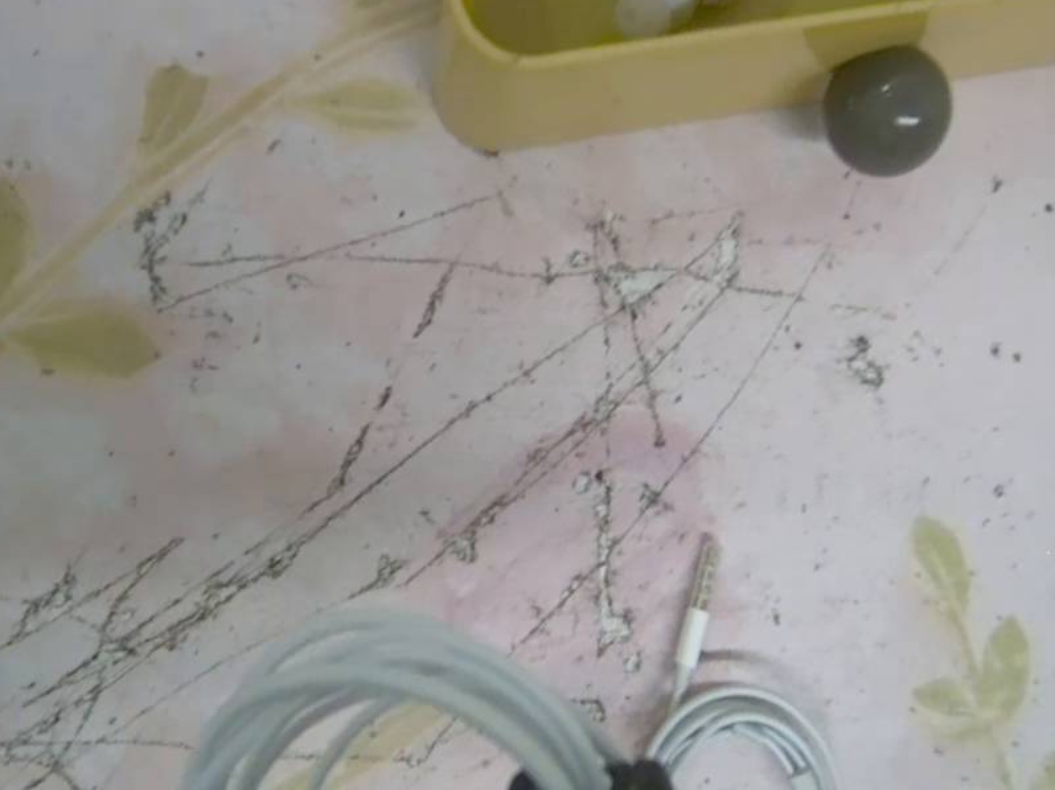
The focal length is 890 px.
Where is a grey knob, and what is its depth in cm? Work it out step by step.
Location: (887, 101)
Opposite edges: (822, 111), (951, 111)
Apparent span = 951 − 822 = 129 px
True span ≈ 2.8 cm
Distance from the camera = focal length × true span ÷ apparent span = 890 × 2.8 ÷ 129 = 19.3 cm
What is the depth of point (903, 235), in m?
0.238
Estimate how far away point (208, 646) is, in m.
0.192
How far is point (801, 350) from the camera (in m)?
0.228
